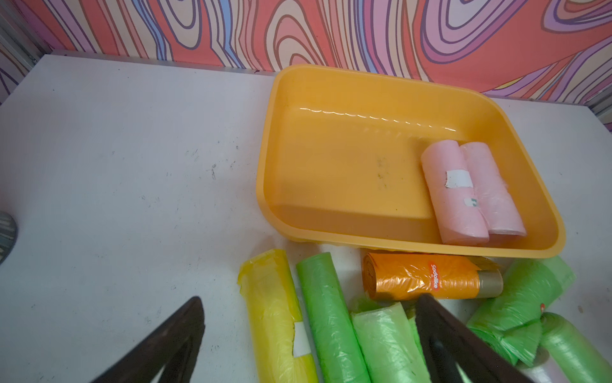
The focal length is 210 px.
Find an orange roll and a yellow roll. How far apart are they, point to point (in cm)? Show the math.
Orange roll: pixel (400, 277), depth: about 22.2 cm
Yellow roll: pixel (264, 275), depth: about 20.2 cm
Difference across the image: about 13.8 cm
Depth difference = 22.2 - 20.2 = 2.0 cm
Total distance = sqrt(difference across the image^2 + depth difference^2) = sqrt(13.8^2 + 2.0^2) = 13.9 cm
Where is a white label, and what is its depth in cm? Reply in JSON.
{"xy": [457, 177], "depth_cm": 28.3}
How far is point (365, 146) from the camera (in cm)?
34.7
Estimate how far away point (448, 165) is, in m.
0.295
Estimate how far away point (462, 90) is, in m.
0.341
